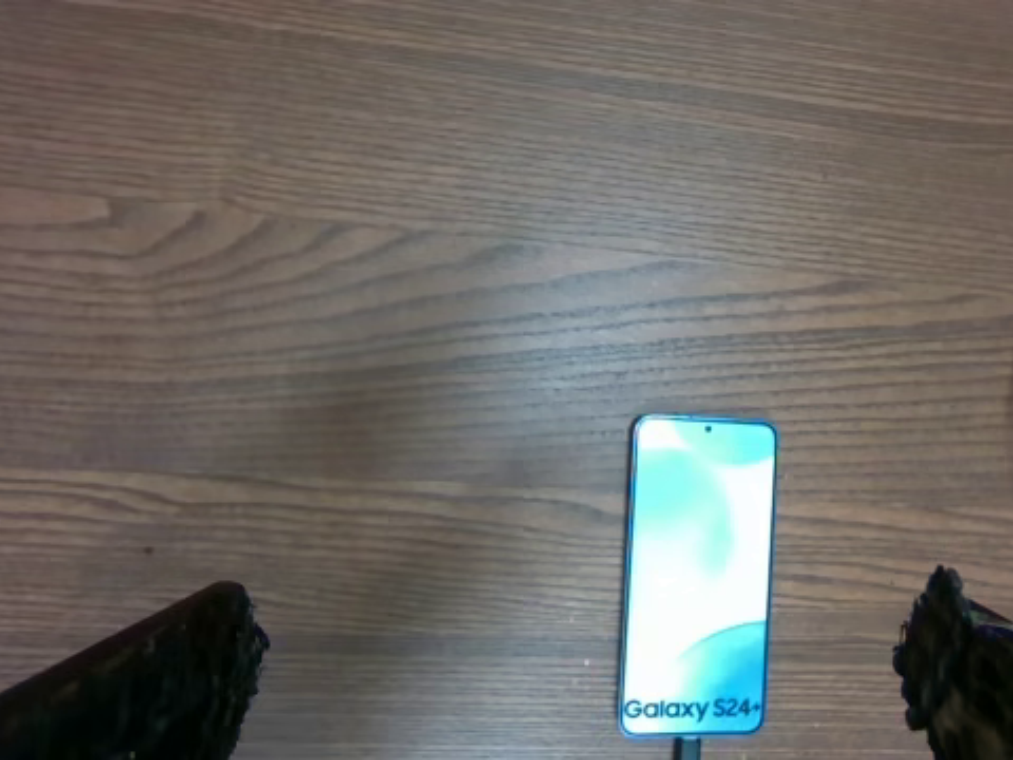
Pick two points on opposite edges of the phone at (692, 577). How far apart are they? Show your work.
True size ≈ 7.4 cm
Endpoints: (625, 574), (768, 581)
Size in pixels = sqrt((768 - 625)^2 + (581 - 574)^2) = 143 px
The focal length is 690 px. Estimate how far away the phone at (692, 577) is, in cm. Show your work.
Depth = focal length * true size / size in pixels = 690 * 7.4 / 143 = 35.7 cm
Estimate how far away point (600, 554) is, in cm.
34.3
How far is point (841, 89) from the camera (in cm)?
37.2
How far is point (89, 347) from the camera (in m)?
0.31
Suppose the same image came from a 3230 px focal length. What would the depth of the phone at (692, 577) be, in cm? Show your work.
Depth = focal length * true size / size in pixels = 3230 * 7.4 / 143 = 167.1 cm
